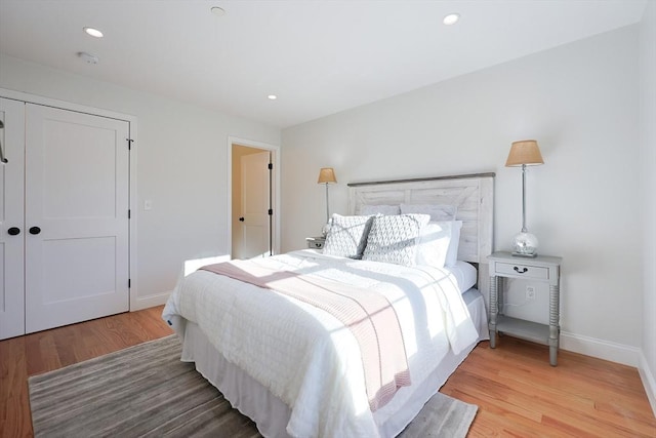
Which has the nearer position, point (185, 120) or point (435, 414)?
point (435, 414)

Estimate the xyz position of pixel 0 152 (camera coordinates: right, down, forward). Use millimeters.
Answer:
(-2029, -413, 1818)

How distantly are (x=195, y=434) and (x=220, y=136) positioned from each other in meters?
3.42

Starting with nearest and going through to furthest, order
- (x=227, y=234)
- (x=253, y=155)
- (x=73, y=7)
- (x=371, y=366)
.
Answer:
(x=371, y=366), (x=73, y=7), (x=227, y=234), (x=253, y=155)

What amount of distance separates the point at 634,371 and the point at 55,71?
5.38m

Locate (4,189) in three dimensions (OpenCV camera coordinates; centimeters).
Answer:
(-283, -26, 257)

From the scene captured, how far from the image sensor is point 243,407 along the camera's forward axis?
1.61m

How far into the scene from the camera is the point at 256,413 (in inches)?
60.1

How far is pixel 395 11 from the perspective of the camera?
195cm

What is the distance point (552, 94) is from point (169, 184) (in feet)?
13.0

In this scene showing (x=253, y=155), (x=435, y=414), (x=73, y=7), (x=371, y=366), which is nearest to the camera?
(x=371, y=366)

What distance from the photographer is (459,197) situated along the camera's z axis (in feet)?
9.24

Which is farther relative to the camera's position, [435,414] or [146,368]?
[146,368]

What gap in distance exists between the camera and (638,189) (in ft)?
6.77

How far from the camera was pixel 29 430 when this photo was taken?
153 centimetres

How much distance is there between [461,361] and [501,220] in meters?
1.27

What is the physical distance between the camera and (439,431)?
1500mm

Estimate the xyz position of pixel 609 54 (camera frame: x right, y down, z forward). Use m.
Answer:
(2.07, -1.21, 2.16)

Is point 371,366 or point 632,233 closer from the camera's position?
point 371,366

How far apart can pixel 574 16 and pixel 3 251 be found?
16.0 ft

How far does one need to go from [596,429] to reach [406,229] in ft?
5.00

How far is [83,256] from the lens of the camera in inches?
118

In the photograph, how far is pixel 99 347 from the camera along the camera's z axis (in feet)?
8.07
